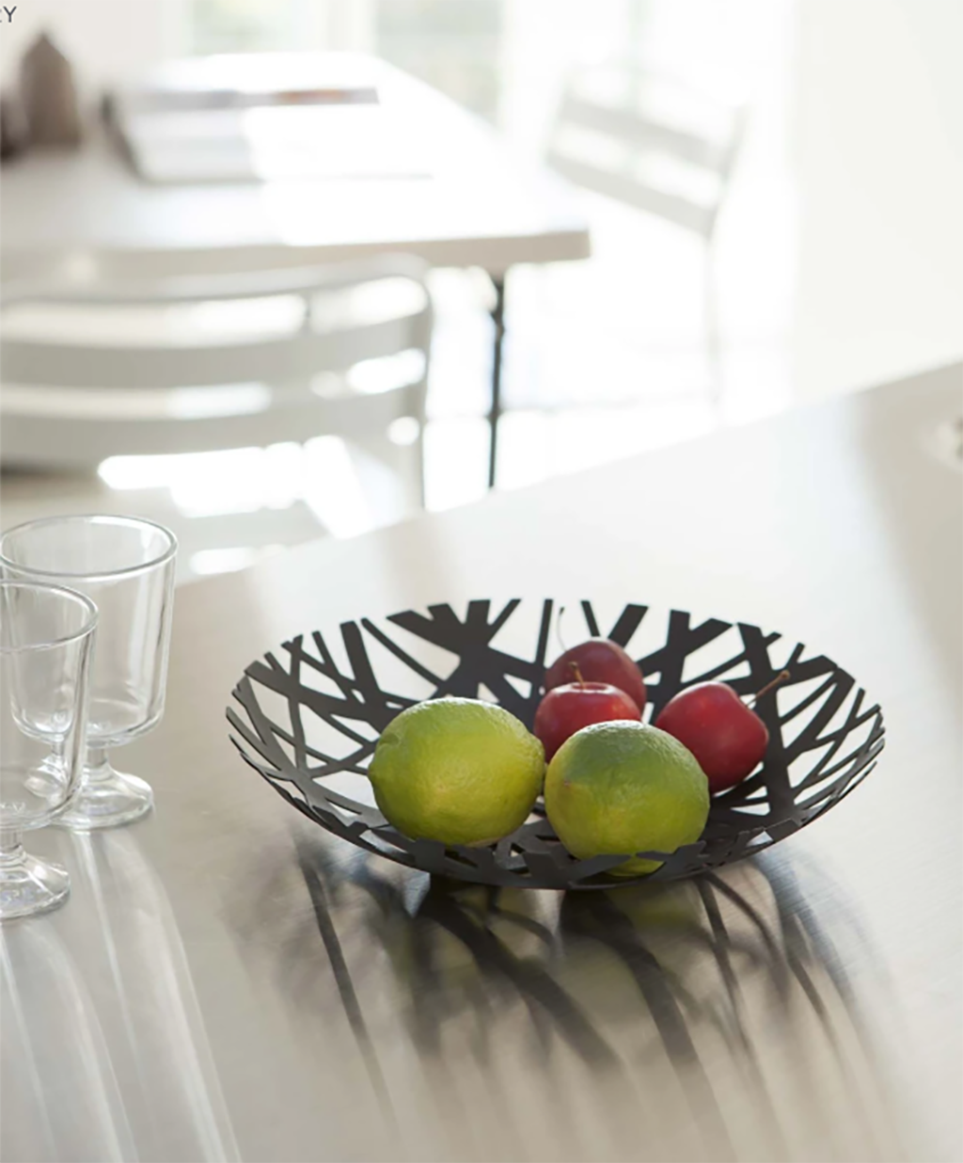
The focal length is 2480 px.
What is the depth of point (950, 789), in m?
1.07
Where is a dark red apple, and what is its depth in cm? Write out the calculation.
Pixel: (717, 732)
Opposite edges: (678, 693), (752, 768)
Apparent size = √((752 − 678)² + (768 − 693)²) = 105 px
Actual size ≈ 4.3 cm
Depth = focal length × actual size ÷ apparent size = 2480 × 4.3 ÷ 105 = 101.6 cm
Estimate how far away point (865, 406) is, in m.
1.59
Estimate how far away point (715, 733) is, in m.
1.00
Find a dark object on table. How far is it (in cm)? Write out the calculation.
Pixel: (482, 651)
Opposite edges: (231, 716), (883, 740)
Apparent size = √((883 − 231)² + (740 − 716)²) = 652 px
Actual size ≈ 28.2 cm
Depth = focal length × actual size ÷ apparent size = 2480 × 28.2 ÷ 652 = 107.3 cm
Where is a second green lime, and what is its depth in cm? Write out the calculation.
Pixel: (625, 794)
Opposite edges: (545, 783), (708, 804)
Apparent size = √((708 − 545)² + (804 − 783)²) = 164 px
Actual size ≈ 6.3 cm
Depth = focal length × actual size ÷ apparent size = 2480 × 6.3 ÷ 164 = 95.3 cm
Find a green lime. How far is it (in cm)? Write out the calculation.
Pixel: (456, 772)
Opposite edges: (368, 772), (544, 772)
Apparent size = 544 − 368 = 176 px
Actual size ≈ 6.9 cm
Depth = focal length × actual size ÷ apparent size = 2480 × 6.9 ÷ 176 = 97.2 cm
